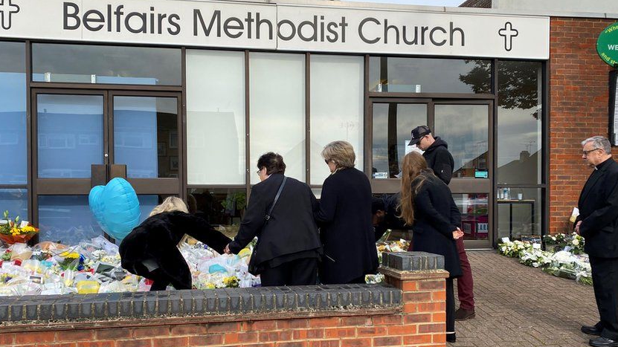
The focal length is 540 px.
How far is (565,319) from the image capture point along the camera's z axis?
535 cm

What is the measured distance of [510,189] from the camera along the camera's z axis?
9.10 m

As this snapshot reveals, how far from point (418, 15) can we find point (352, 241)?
5.42 meters

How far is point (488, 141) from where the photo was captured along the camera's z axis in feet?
29.5

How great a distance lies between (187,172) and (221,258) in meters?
2.05

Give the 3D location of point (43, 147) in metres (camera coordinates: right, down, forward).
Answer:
(-3.86, -0.38, 7.83)

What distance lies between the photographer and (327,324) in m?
3.46

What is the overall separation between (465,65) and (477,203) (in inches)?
89.5

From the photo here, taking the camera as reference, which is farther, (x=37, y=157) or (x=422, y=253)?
(x=37, y=157)

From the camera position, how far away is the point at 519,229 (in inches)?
361

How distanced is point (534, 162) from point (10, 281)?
25.7ft

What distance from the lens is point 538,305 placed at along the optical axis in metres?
5.92

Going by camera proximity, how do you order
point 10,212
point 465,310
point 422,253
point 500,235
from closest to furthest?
point 422,253
point 465,310
point 10,212
point 500,235

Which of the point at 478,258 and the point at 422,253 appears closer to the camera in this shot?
the point at 422,253

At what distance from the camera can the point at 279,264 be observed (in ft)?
13.4

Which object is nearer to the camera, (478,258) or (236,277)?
(236,277)

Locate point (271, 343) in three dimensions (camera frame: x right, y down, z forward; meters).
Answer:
(-0.23, 1.05, 3.38)

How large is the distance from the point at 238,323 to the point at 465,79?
22.4ft

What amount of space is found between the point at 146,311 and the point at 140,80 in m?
5.54

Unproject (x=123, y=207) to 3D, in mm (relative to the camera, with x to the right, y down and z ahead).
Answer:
(-2215, 407, 6450)

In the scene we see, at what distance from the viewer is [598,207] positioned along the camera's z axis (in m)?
4.61

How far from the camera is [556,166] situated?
8909 millimetres

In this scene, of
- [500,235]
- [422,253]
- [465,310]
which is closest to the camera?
[422,253]
